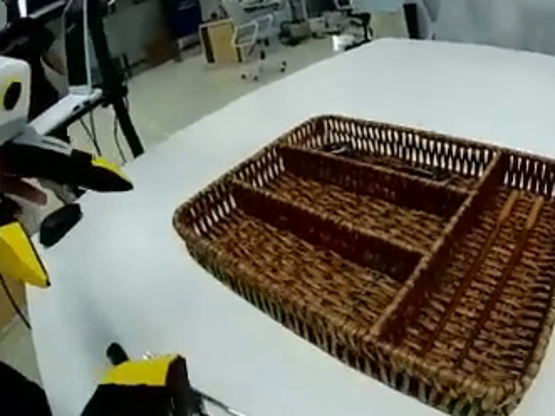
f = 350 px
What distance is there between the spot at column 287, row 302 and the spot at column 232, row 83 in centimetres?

394.5 cm

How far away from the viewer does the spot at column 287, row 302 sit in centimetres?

24.4 cm

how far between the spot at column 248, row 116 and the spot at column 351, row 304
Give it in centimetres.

51.4 cm

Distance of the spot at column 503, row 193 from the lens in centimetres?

30.9 cm

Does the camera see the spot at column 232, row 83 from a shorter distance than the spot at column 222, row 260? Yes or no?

no

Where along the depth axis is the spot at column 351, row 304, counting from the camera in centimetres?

27.0 cm

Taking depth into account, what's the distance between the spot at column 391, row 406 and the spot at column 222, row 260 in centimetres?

17.7 cm

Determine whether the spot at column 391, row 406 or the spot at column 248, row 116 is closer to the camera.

the spot at column 391, row 406

